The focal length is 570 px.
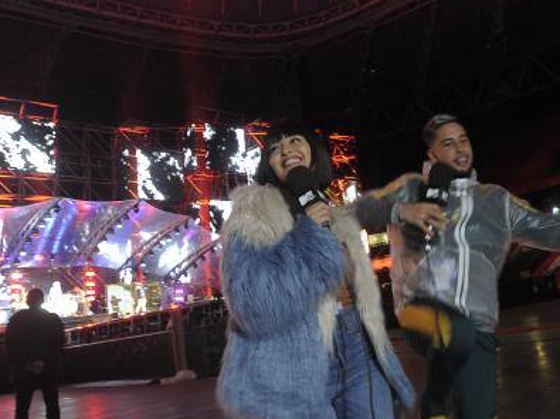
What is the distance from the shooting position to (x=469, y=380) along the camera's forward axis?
2150 mm

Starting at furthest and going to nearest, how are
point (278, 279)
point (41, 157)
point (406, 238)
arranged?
point (41, 157)
point (406, 238)
point (278, 279)

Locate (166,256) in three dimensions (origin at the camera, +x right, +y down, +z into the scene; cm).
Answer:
(-385, 162, 2087)

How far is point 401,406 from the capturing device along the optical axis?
1876 millimetres

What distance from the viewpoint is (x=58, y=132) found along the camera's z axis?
25.3 metres

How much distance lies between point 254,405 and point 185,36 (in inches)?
969

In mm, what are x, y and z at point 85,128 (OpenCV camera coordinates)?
(-8002, -3478, 25228)

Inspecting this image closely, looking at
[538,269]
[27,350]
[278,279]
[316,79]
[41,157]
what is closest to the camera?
[278,279]

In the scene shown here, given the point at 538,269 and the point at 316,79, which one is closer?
the point at 538,269

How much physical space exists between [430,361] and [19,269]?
944 inches

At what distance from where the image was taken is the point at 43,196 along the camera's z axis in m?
24.2

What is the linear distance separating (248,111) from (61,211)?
1317 centimetres

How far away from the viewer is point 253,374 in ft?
5.51

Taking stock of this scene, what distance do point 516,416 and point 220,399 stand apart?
328 cm

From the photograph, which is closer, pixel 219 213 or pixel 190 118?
pixel 219 213

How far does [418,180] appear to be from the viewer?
8.11 feet

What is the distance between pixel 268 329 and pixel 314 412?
260mm

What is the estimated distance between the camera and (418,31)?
84.9 ft

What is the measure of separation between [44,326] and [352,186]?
901 inches

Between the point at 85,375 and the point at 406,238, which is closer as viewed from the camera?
the point at 406,238

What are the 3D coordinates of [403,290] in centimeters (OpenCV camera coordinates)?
(52, 34, 235)

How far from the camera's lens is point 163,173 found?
27.1 meters

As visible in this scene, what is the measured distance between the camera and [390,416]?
1744 millimetres
